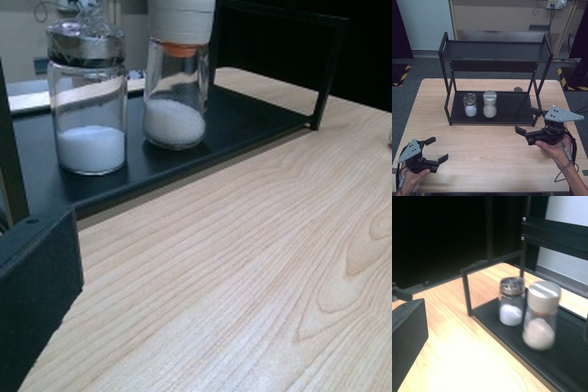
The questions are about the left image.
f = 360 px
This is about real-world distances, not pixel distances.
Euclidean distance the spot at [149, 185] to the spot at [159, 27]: 13.3 cm
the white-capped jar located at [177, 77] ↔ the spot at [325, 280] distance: 21.4 cm
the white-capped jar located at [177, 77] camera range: 32.2 cm
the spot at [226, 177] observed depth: 33.9 cm
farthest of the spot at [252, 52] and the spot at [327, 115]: the spot at [252, 52]
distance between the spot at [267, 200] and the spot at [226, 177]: 5.0 cm
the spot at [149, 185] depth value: 29.3 cm
